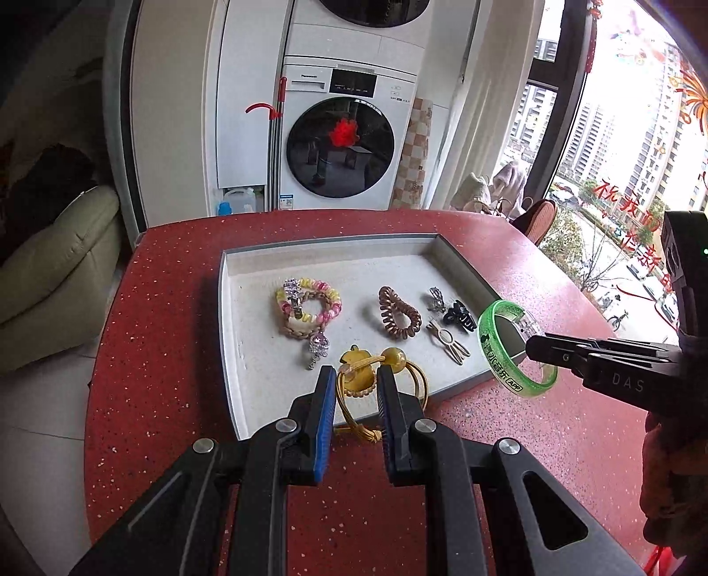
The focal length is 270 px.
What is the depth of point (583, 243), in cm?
316.1
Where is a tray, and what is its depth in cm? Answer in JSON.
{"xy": [266, 372], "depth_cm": 21.8}
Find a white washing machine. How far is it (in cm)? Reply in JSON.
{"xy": [345, 113], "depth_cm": 96.0}
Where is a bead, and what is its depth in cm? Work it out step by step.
Location: (394, 356)
Edges: (383, 350), (404, 366)
Span in the image = √((404 − 383)² + (366 − 350)²) = 26 px
Real span ≈ 1.3 cm
Distance = focal length × real span ÷ span in the image = 270 × 1.3 ÷ 26 = 13.5 cm
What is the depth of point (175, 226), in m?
0.358
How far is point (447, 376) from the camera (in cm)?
24.3
